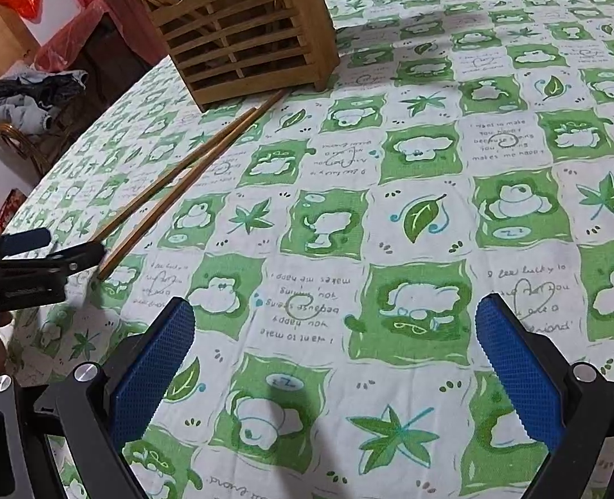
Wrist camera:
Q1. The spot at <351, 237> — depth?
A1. 162 mm

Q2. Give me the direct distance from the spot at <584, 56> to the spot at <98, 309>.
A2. 391 mm

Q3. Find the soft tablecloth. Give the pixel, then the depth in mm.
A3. <533, 157>, 144 mm

